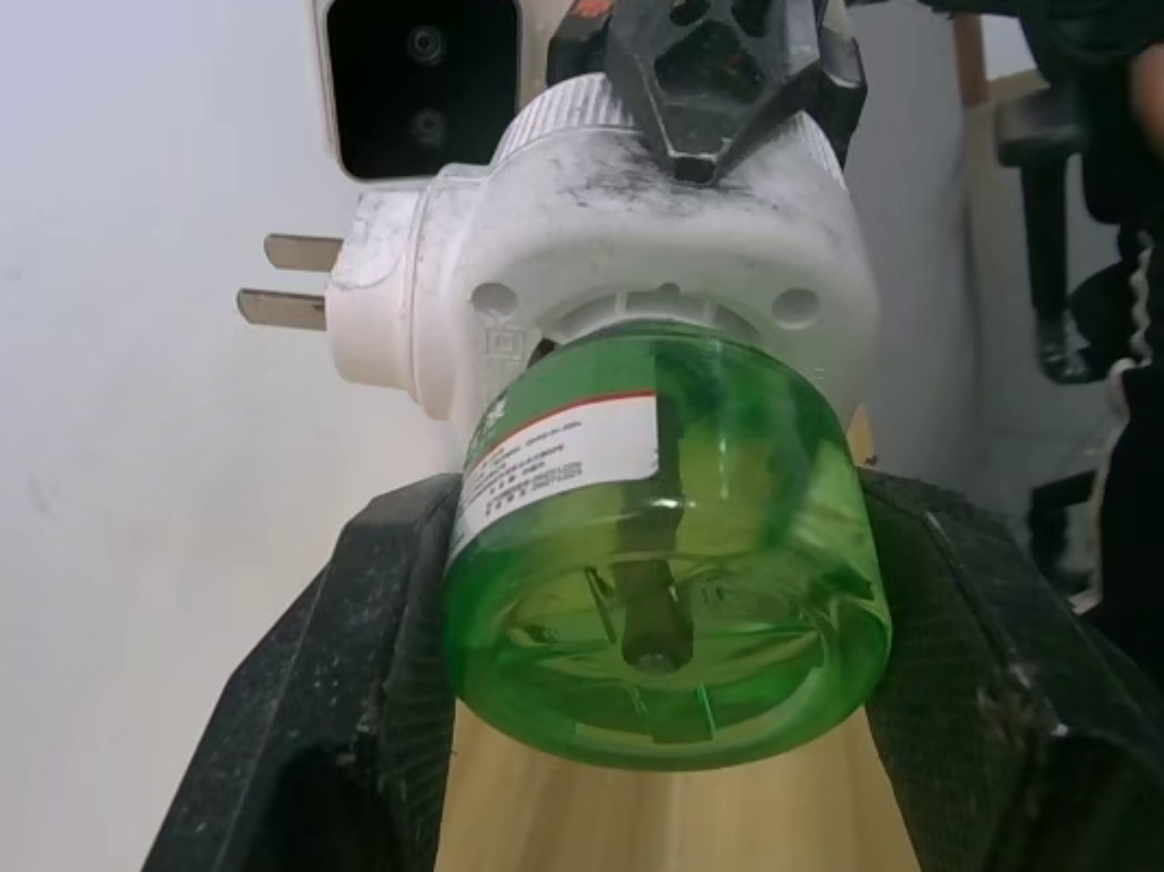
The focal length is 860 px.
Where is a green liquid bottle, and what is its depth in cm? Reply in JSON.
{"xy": [663, 596], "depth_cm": 7.5}
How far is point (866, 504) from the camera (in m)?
0.086
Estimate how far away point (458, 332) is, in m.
0.103
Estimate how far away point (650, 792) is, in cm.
33.3
